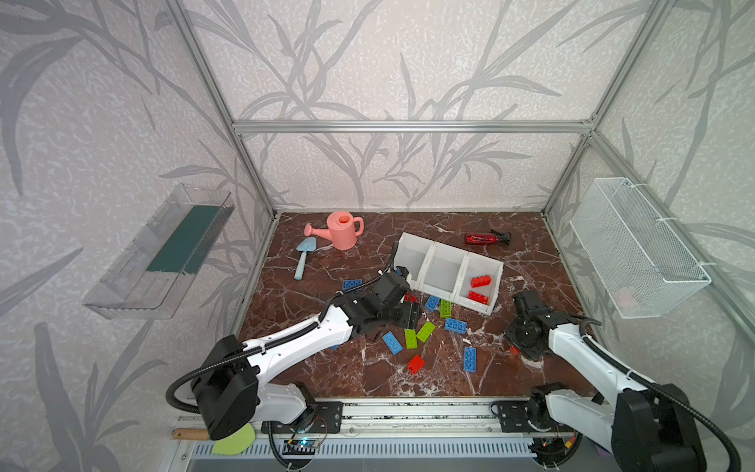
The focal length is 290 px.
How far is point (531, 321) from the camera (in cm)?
65.8
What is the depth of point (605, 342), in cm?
92.9
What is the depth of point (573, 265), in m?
1.107
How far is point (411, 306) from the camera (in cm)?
70.4
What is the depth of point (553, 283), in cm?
101.2
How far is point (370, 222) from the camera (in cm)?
119.4
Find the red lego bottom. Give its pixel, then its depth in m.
(417, 362), 0.816 m
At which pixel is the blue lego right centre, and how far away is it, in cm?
(451, 325), 89.7 cm
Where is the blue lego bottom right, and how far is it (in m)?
(470, 353), 0.840 m
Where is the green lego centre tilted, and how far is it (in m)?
(425, 331), 0.893 m
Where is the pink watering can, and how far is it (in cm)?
(343, 229), 102.6 cm
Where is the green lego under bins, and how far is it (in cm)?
(445, 305), 93.5 cm
